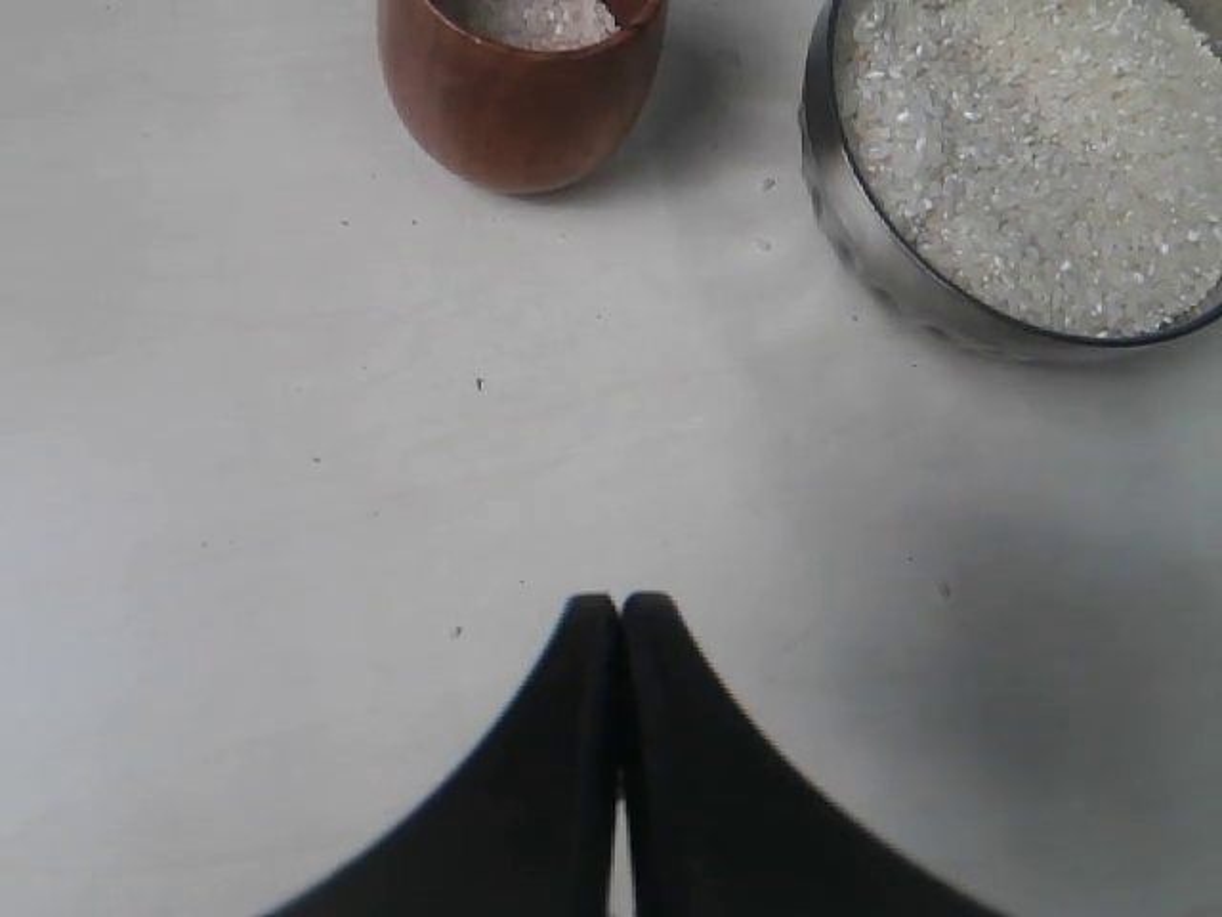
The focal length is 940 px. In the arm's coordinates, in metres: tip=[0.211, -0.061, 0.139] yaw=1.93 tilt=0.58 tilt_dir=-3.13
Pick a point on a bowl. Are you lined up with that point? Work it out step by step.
Bowl: at (520, 123)
Going straight down, the gripper lands at: (497, 621)
Gap right in the picture ≈ -0.004 m
Gap up in the picture ≈ 0.124 m
Picture right, in the arm's axes = (cos(yaw), sin(yaw)) = (cos(1.93), sin(1.93)) = (-0.352, 0.936)
Picture up, in the arm's axes = (-sin(yaw), cos(yaw)) = (-0.936, -0.352)
Move = gap right × picture right + gap up × picture up = -0.004 × (-0.352, 0.936) + 0.124 × (-0.936, -0.352) = (-0.115, -0.047) m
Target = tip + move = (0.211, -0.061) + (-0.115, -0.047) = (0.096, -0.108) m
Distance to move = √((-0.115)² + (-0.047)²) = 0.124 m
Lined up (within 0.02 m)? 0.124 ≥ 0.02, so no
